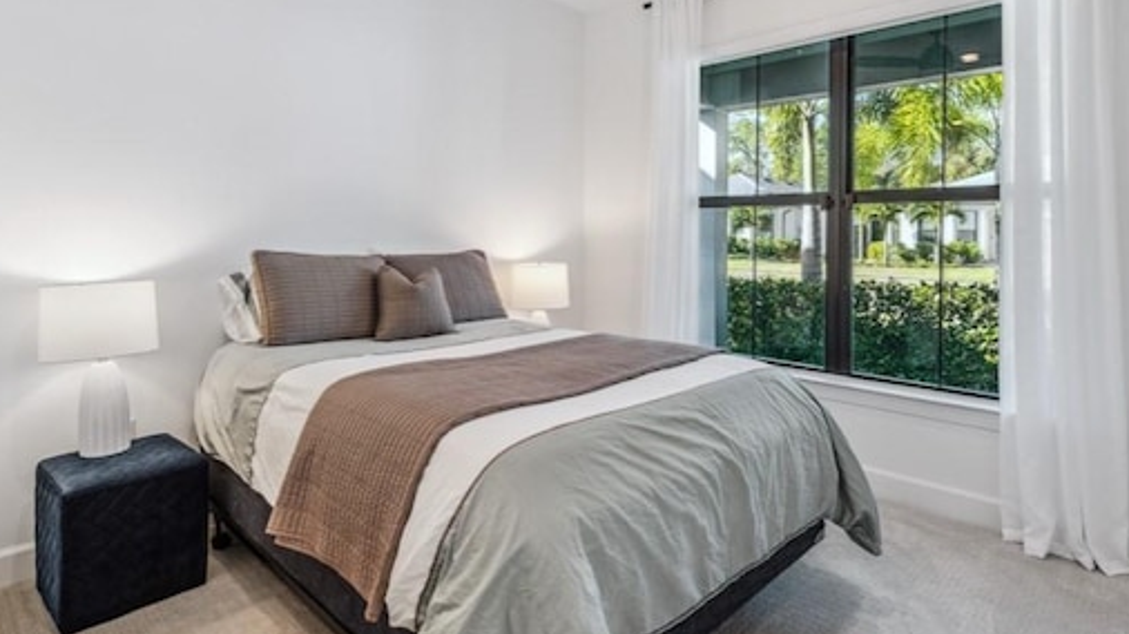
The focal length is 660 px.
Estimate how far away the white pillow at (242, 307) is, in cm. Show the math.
Edges: (228, 274), (245, 344)
Real span ≈ 29.2 cm
Span in the image = sqrt((245 - 228)^2 + (344 - 274)^2) = 72 px
Depth = focal length * real span / span in the image = 660 * 29.2 / 72 = 267.7 cm
